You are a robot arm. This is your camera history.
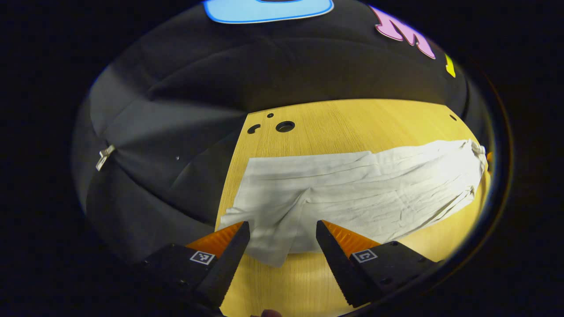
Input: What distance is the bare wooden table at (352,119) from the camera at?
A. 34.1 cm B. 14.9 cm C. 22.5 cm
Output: A. 34.1 cm
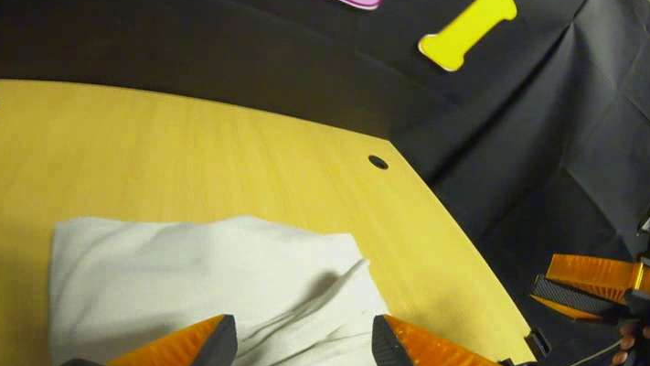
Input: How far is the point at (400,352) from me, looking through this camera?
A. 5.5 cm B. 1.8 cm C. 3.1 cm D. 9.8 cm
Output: D. 9.8 cm
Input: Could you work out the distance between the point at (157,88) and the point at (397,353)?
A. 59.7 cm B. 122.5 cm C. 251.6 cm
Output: A. 59.7 cm
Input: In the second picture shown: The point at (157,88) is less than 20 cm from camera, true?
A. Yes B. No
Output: B. No
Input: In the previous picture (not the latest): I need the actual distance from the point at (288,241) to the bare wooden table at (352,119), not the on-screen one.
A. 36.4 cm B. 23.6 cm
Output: A. 36.4 cm
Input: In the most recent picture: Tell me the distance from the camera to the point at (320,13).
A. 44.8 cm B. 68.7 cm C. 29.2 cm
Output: A. 44.8 cm
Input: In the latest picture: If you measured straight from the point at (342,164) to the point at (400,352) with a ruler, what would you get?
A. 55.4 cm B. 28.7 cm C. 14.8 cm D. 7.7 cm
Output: A. 55.4 cm
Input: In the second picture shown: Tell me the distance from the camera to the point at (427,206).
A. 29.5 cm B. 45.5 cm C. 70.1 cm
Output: C. 70.1 cm
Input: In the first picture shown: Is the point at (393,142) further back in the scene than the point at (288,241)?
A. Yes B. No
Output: A. Yes
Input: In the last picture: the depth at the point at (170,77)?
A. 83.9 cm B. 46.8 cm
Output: B. 46.8 cm
